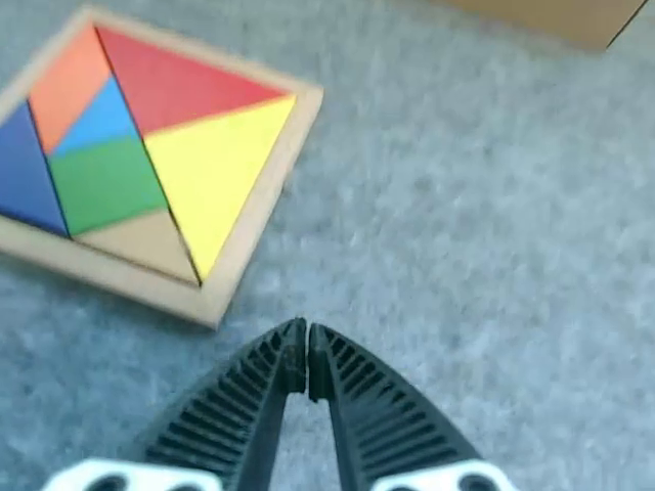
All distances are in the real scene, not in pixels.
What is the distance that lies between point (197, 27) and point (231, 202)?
0.109m

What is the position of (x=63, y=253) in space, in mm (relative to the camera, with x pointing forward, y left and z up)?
(165, 98, -3)

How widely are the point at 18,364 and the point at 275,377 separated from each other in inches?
4.15

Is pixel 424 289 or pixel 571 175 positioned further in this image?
pixel 571 175

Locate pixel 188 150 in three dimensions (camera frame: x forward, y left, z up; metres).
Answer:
(0.189, 0.061, 0.039)

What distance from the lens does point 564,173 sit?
0.228 metres

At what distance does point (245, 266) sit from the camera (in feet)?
0.581

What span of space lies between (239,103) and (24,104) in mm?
86

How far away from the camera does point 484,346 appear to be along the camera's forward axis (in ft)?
0.597

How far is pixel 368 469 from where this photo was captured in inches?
3.08

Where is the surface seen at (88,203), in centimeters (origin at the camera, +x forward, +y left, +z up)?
(17.2, 9.3, 1.6)

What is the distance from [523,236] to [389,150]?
0.072 m

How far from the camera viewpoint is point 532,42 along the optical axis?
27.0 cm

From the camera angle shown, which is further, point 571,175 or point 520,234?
point 571,175

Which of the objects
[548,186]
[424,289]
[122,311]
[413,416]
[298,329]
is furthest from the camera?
[548,186]

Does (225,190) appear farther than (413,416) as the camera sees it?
Yes

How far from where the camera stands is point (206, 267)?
170 mm

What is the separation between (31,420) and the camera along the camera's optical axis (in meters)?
0.147

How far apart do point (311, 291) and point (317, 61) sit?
0.124 meters

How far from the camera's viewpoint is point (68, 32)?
0.207 metres

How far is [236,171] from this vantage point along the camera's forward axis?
18.9 centimetres

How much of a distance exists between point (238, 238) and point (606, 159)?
0.621 ft

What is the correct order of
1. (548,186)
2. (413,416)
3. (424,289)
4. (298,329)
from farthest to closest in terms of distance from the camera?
(548,186) → (424,289) → (298,329) → (413,416)
